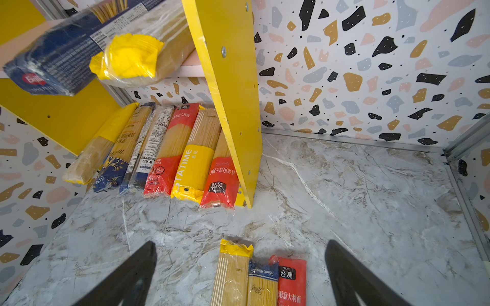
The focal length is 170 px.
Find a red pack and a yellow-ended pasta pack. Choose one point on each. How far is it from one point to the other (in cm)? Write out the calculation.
Red pack: at (291, 286), depth ≈ 36.5 cm
Yellow-ended pasta pack: at (235, 254), depth ≈ 41.9 cm
Gap across the image ≈ 12.6 cm
Depth gap = 41.9 - 36.5 = 5.4 cm
Total distance = √(gap across the image² + depth gap²) = √(12.6² + 5.4²) = 13.7 cm
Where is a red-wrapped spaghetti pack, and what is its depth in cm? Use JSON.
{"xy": [160, 179], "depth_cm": 37.9}
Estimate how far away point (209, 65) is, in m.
0.176
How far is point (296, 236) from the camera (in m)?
0.447
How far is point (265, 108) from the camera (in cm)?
62.6
